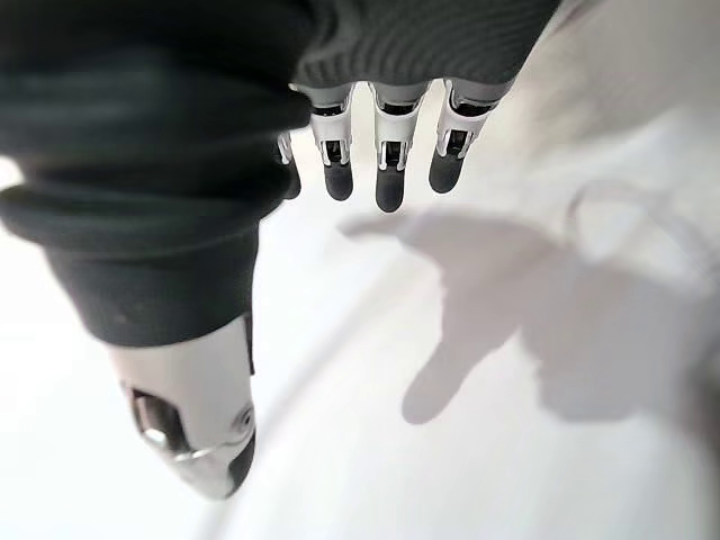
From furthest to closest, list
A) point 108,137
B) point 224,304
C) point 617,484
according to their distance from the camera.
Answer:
point 617,484 > point 224,304 > point 108,137

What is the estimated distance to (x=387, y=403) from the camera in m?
0.209

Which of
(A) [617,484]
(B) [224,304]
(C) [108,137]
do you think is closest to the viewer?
(C) [108,137]

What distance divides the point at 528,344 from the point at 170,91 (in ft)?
0.723

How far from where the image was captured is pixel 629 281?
215 mm

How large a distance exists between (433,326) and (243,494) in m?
0.148

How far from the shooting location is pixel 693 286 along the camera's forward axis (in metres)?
0.210

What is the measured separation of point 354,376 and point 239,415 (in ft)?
0.472

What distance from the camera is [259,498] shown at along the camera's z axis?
201 mm

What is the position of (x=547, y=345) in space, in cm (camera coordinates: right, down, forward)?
(12.0, 3.5, 20.9)

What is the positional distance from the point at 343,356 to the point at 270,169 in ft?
0.567

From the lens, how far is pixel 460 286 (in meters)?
0.227

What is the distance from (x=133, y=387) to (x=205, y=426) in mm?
16

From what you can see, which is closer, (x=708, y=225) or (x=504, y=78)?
(x=504, y=78)

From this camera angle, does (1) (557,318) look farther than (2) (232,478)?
Yes

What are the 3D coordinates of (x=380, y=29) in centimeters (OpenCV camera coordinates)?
(0.7, -4.6, 6.4)

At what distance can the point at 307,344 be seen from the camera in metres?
0.225

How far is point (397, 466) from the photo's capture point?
0.651 feet

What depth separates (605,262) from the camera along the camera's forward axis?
0.221 meters

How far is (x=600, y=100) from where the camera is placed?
0.254m

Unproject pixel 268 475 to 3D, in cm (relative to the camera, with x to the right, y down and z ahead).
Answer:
(-4.3, 10.8, 20.5)

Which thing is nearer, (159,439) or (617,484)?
(159,439)
